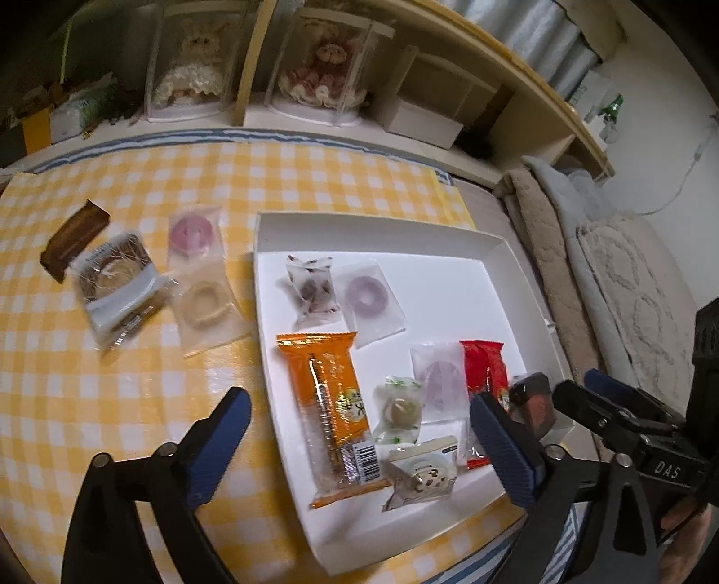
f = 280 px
the green-printed sweet near (x=399, y=411) z-depth (mm) = 229
the yellow checked cloth near (x=135, y=382) distance from viewpoint (mm) = 159
the long orange bar near (x=335, y=413) distance from viewpoint (mm) = 187
the spot at pixel (x=466, y=285) z-depth (mm) = 338
spatial distance the green-printed sweet near (x=399, y=411) to the yellow checked cloth near (x=135, y=382) (mm) = 211
measured depth of the white tray near (x=494, y=251) (mm) = 352
the spot at pixel (x=276, y=393) camera depth (mm) = 200
camera-nearest of the spot at pixel (x=412, y=93) and the spot at pixel (x=450, y=380) = spot at pixel (x=450, y=380)
